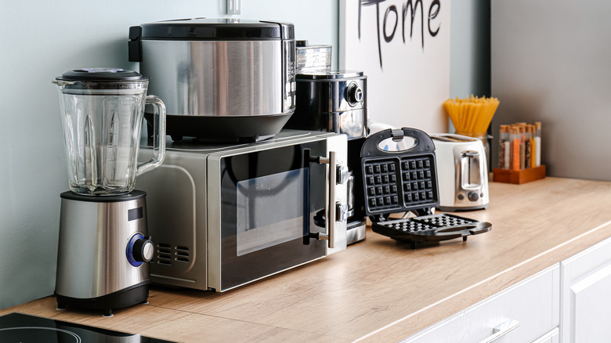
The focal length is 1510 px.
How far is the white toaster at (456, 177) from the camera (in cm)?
353.7
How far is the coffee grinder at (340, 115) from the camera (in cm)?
303.6
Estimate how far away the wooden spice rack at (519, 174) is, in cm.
396.0
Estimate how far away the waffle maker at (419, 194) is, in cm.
319.6
